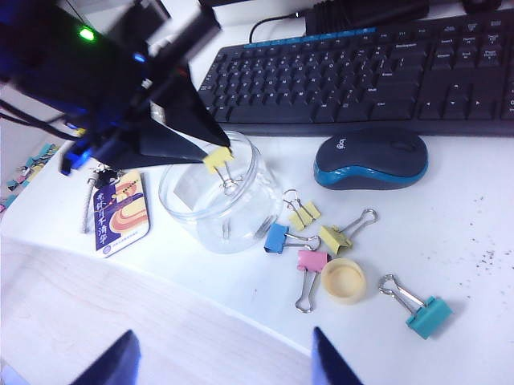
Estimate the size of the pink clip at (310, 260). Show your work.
Physical span ≈ 2.4 cm
Edges: (298, 259), (326, 262)
Apparent span = √((326 − 298)² + (262 − 259)²) = 28 px
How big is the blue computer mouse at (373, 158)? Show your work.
Physical span ≈ 9.2 cm
Edges: (316, 158), (426, 158)
Apparent span = 426 − 316 = 110 px
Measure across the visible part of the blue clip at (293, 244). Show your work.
Physical span ≈ 4.3 cm
Edges: (267, 236), (312, 250)
Apparent span = √((312 − 267)² + (250 − 236)²) = 47 px
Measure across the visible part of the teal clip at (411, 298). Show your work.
Physical span ≈ 4.8 cm
Edges: (387, 274), (438, 326)
Apparent span = √((438 − 387)² + (326 − 274)²) = 73 px
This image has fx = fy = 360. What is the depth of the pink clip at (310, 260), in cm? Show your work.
Distance from the camera = focal length × physical span ÷ apparent span = 360 × 2.4 ÷ 28 = 30.9 cm
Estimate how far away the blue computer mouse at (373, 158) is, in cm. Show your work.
Distance from the camera = focal length × physical span ÷ apparent span = 360 × 9.2 ÷ 110 = 30.1 cm
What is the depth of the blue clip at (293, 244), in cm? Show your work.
Distance from the camera = focal length × physical span ÷ apparent span = 360 × 4.3 ÷ 47 = 32.9 cm
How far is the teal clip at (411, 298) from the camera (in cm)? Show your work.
Distance from the camera = focal length × physical span ÷ apparent span = 360 × 4.8 ÷ 73 = 23.7 cm
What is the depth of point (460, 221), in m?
0.28
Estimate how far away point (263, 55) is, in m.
0.47
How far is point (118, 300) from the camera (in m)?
0.45
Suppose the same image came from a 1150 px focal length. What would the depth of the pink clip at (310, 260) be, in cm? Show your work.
Distance from the camera = focal length × physical span ÷ apparent span = 1150 × 2.4 ÷ 28 = 98.6 cm
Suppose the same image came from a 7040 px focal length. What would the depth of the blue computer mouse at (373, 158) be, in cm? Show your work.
Distance from the camera = focal length × physical span ÷ apparent span = 7040 × 9.2 ÷ 110 = 588.8 cm
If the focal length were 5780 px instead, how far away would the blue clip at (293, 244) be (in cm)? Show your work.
Distance from the camera = focal length × physical span ÷ apparent span = 5780 × 4.3 ÷ 47 = 528.8 cm
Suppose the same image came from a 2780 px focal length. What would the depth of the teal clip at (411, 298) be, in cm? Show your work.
Distance from the camera = focal length × physical span ÷ apparent span = 2780 × 4.8 ÷ 73 = 182.8 cm
